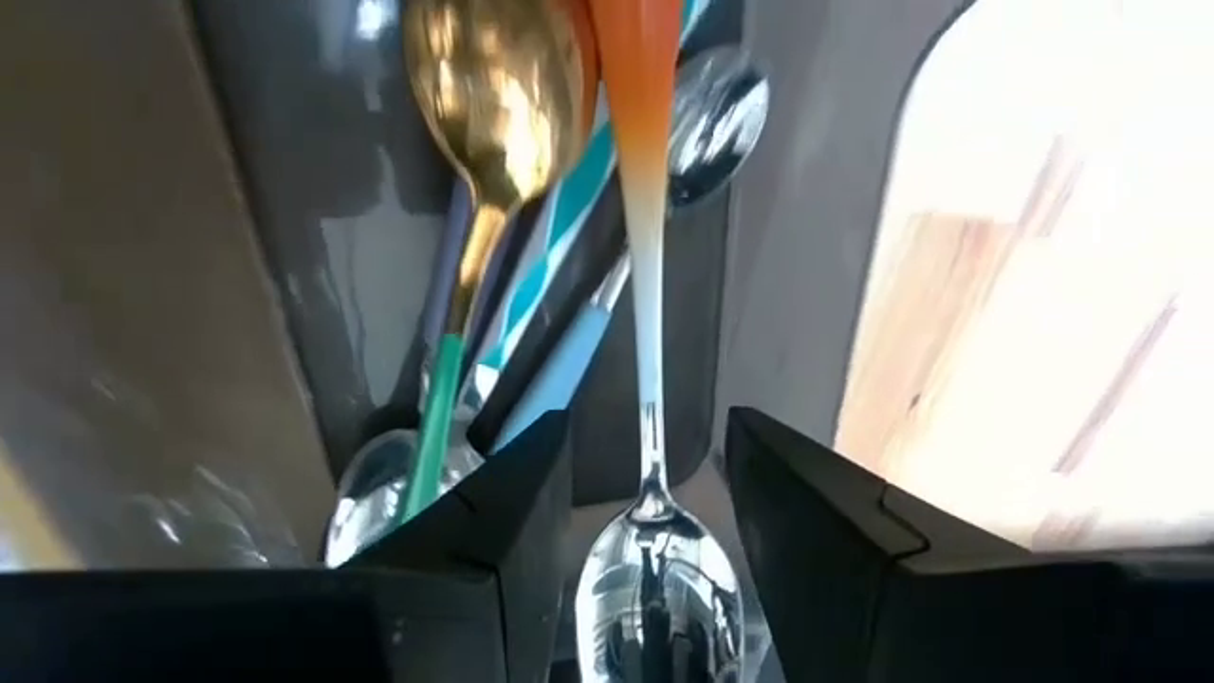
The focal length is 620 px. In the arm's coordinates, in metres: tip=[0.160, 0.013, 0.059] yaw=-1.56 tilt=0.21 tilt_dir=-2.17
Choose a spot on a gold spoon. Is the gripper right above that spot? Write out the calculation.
Gold spoon: at (496, 63)
Where the gripper would land: (603, 299)
Offset right in the image ≈ -0.024 m
Offset up in the image ≈ 0.059 m
Image right, in the arm's axes = (cos(yaw), sin(yaw)) = (cos(-1.56), sin(-1.56)) = (0.011, -1.000)
Image up, in the arm's axes = (-sin(yaw), cos(yaw)) = (1.000, 0.011)
Move = offset right × image right + offset up × image up = -0.024 × (0.011, -1.000) + 0.059 × (1.000, 0.011) = (0.059, 0.025) m
Target = tip + move = (0.160, 0.013) + (0.059, 0.025) = (0.219, 0.038) m
Distance to move = √(0.059² + 0.025²) = 0.064 m
Lined up (within 0.02 m)? 0.064 ≥ 0.02, so no
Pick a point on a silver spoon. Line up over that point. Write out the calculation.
Silver spoon: at (372, 482)
Where the gripper would land: (603, 299)
Offset right in the image ≈ -0.065 m
Offset up in the image ≈ -0.045 m
Image right, in the arm's axes = (cos(yaw), sin(yaw)) = (cos(-1.56), sin(-1.56)) = (0.011, -1.000)
Image up, in the arm's axes = (-sin(yaw), cos(yaw)) = (1.000, 0.011)
Move = offset right × image right + offset up × image up = -0.065 × (0.011, -1.000) + (-0.045) × (1.000, 0.011) = (-0.046, 0.065) m
Target = tip + move = (0.160, 0.013) + (-0.046, 0.065) = (0.114, 0.078) m
Distance to move = √((-0.046)² + 0.065²) = 0.080 m
Lined up to begin with (within 0.02 m)? 0.080 ≥ 0.02, so no
